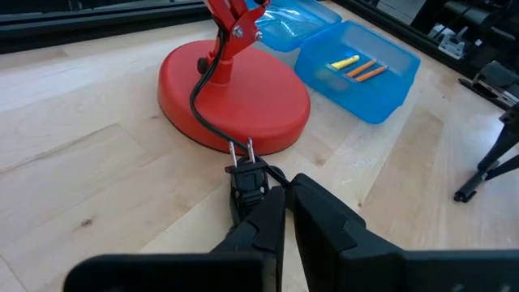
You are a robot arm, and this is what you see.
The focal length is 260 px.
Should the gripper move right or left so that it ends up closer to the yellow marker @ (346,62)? Right.
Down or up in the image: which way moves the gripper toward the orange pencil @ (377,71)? Up.
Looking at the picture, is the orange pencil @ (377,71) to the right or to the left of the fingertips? Right.
